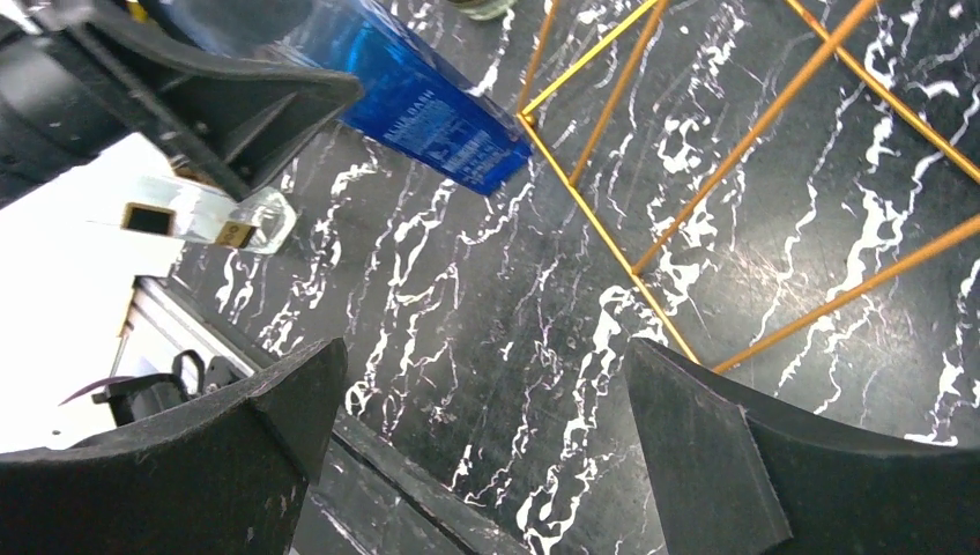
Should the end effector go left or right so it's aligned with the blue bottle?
The blue bottle? left.

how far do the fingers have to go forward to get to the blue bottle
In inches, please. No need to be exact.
Still 8 inches.

